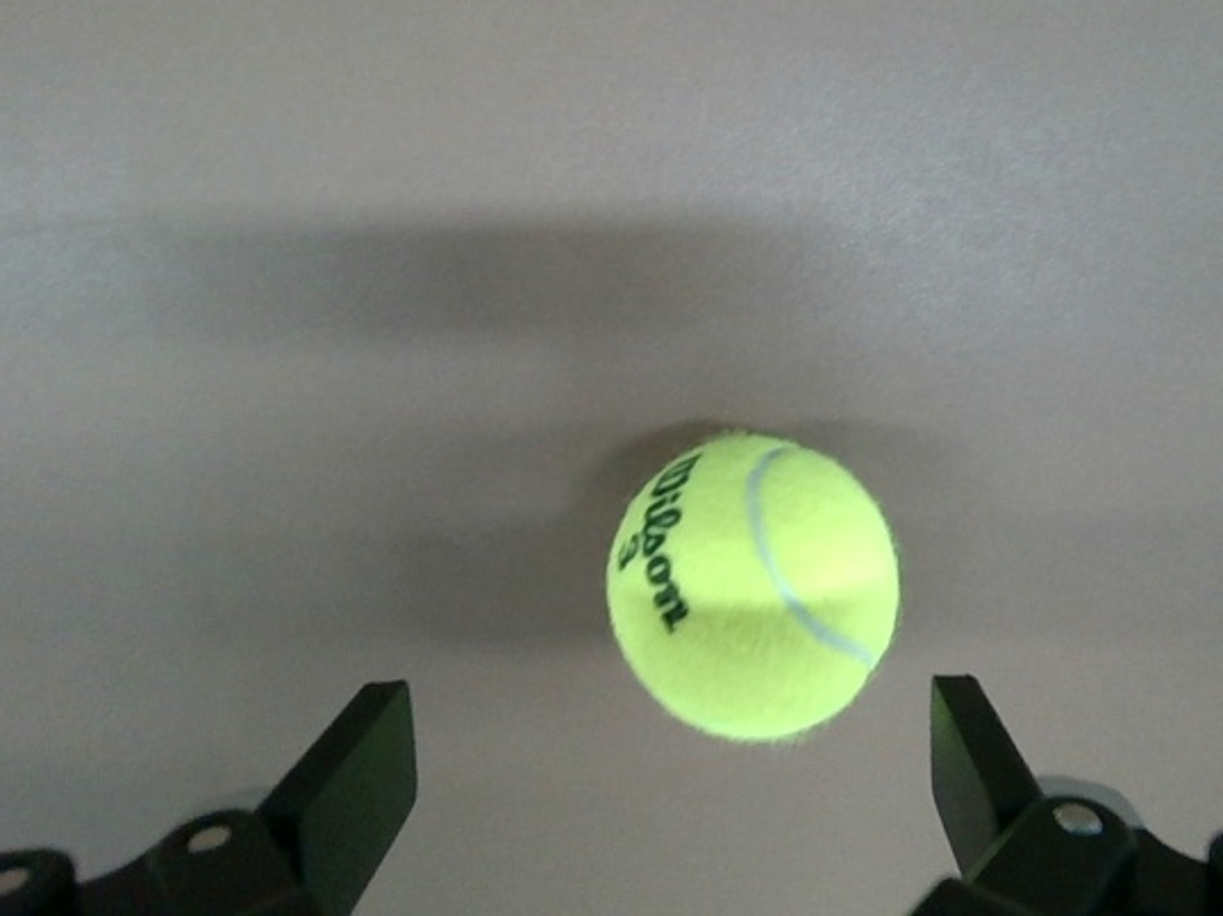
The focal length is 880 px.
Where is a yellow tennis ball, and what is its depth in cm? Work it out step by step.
Location: (753, 562)
Opposite edges: (649, 483), (857, 691)
Size in pixels = sqrt((857 - 649)^2 + (691 - 483)^2) = 294 px
Real size ≈ 6.6 cm
Depth = focal length * real size / size in pixels = 880 * 6.6 / 294 = 19.8 cm
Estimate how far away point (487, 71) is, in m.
0.22
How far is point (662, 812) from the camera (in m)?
0.25
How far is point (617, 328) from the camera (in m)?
0.23
